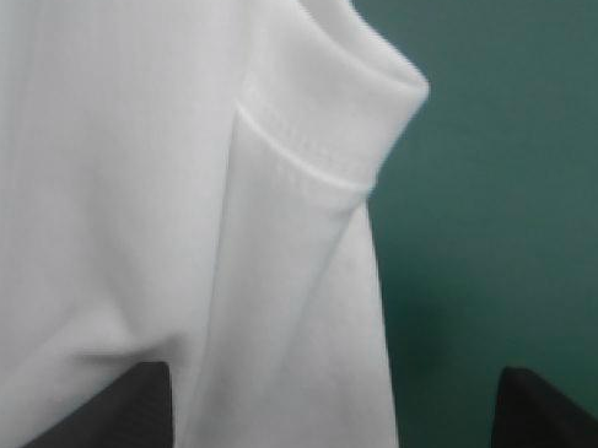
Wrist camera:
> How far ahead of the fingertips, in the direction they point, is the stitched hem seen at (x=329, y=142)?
28 mm
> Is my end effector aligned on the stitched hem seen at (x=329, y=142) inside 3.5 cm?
no
